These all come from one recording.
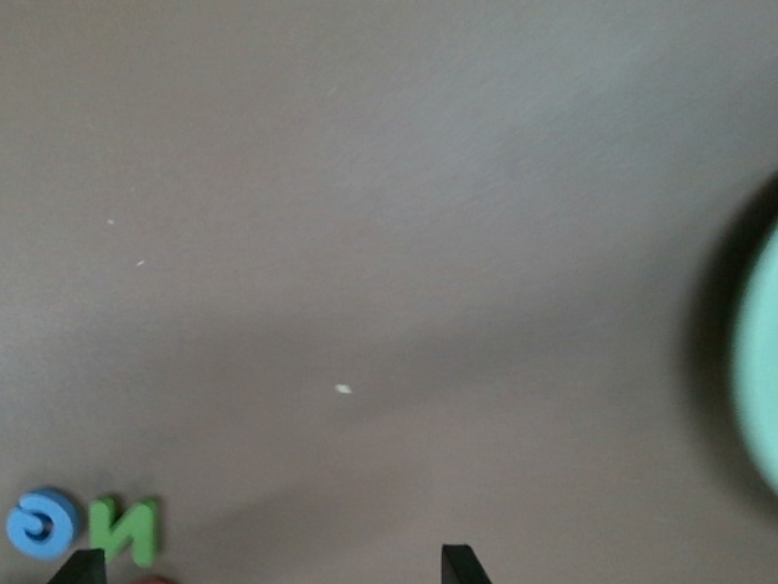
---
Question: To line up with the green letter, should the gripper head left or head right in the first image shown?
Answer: left

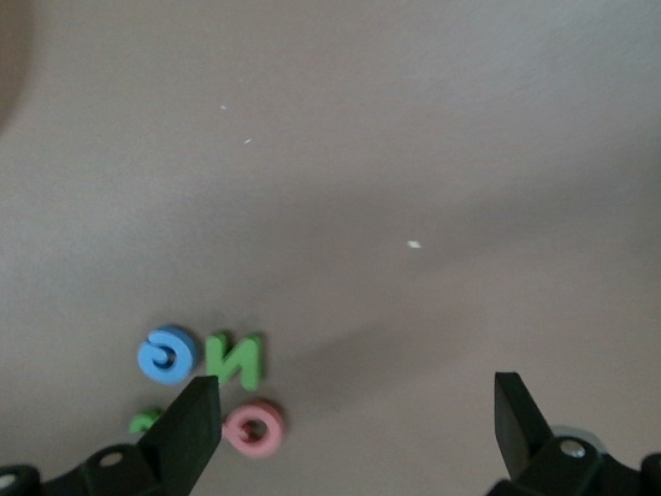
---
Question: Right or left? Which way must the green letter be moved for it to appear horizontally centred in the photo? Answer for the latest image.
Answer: right

